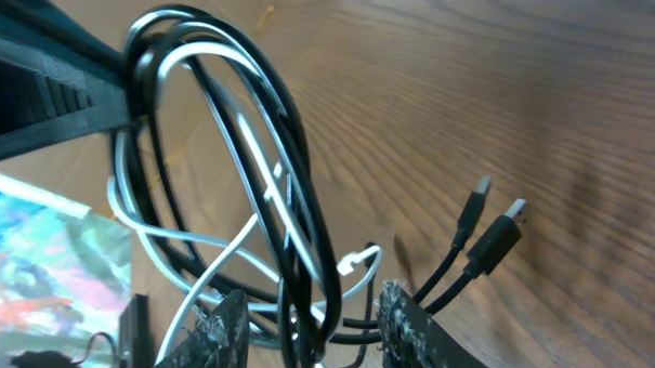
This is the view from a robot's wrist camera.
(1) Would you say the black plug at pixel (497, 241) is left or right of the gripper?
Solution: right
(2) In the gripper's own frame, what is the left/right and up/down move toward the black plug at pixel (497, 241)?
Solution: right 9.4 cm, down 2.2 cm
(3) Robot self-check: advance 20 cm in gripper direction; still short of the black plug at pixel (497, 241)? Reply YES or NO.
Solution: NO
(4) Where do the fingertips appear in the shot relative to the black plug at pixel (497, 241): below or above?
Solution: below
